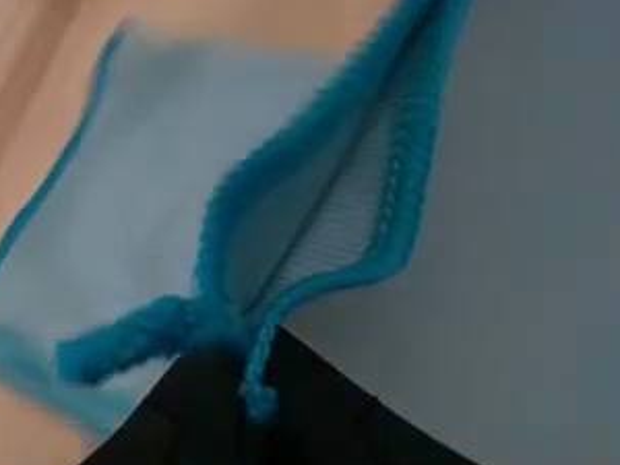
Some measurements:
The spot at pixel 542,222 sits 9.1 inches from the camera.
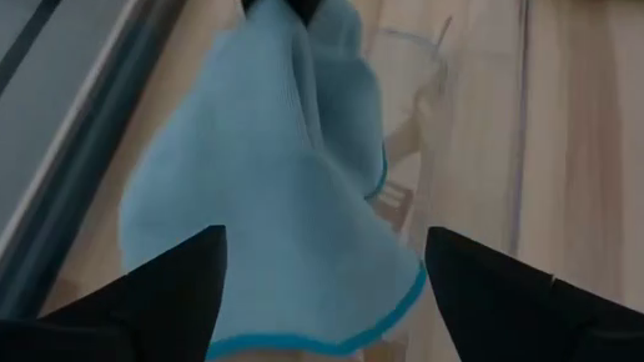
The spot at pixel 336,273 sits 5.1 inches from the camera.
